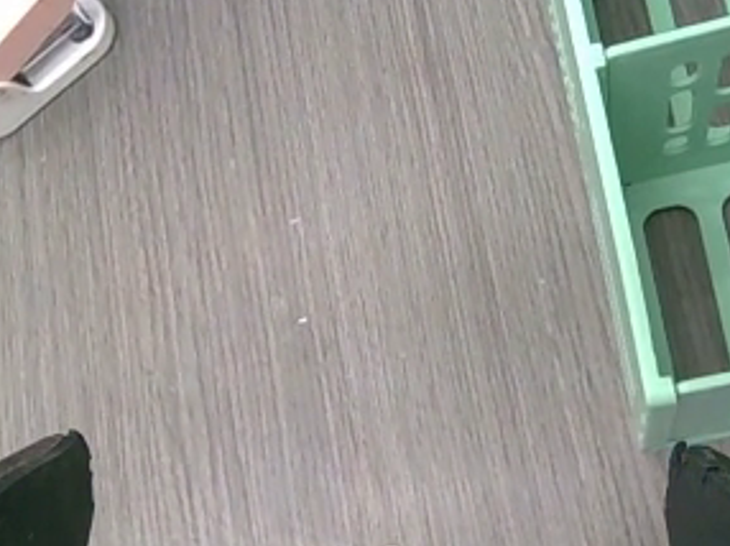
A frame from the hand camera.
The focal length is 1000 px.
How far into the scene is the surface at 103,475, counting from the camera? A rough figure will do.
0.33 meters.
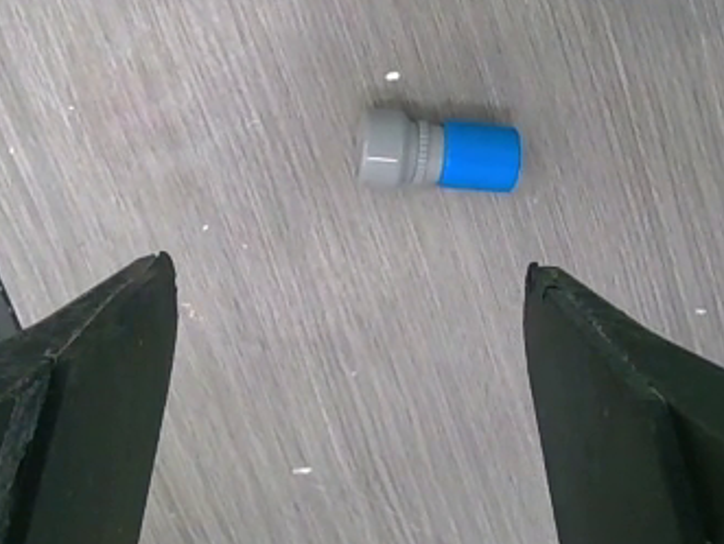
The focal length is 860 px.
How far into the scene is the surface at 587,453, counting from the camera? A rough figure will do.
0.11 meters.
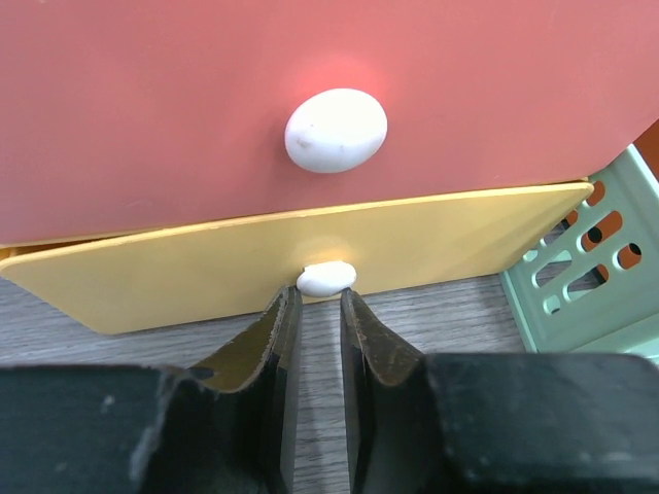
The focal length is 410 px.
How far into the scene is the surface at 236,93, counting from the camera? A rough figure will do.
0.07 meters.
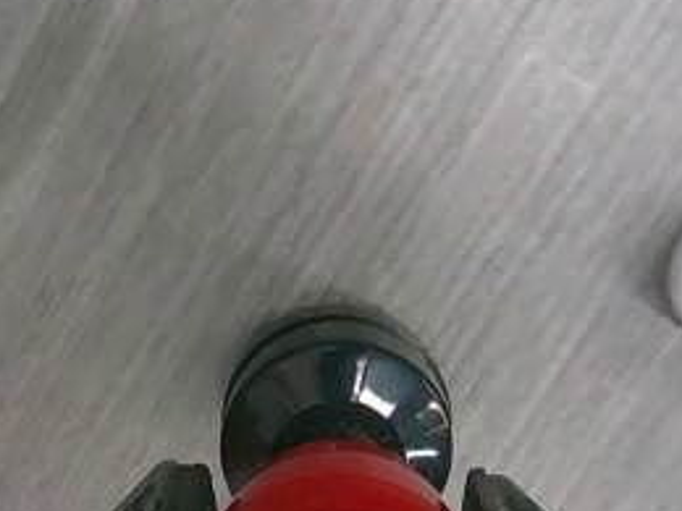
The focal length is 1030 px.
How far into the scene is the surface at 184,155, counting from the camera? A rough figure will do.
0.19 meters.
